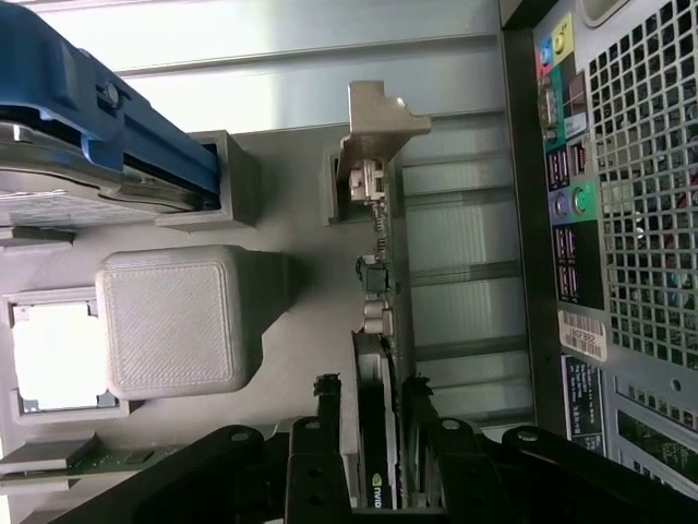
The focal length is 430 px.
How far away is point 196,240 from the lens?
0.22m

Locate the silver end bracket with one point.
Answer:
[376,120]

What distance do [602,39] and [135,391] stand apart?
18.8 cm

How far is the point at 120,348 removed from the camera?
0.264ft

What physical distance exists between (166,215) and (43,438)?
14.0 centimetres

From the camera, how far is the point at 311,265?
0.22m

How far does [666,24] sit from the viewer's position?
128 mm

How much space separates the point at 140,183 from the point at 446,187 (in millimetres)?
151

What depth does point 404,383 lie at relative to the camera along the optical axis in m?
0.15

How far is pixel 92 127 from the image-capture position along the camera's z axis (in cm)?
8.6

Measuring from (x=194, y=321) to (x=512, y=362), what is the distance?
19.2 cm

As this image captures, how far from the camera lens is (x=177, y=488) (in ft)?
0.26

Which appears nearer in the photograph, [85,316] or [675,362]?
[675,362]

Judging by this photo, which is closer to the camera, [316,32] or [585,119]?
[585,119]

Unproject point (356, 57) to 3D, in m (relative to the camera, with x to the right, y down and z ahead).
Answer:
(0.004, -0.109, 0.222)

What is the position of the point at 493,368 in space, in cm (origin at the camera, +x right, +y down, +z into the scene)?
(7.8, 5.4, 22.8)

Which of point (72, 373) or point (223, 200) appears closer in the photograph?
point (223, 200)

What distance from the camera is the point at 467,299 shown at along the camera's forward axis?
0.23 metres
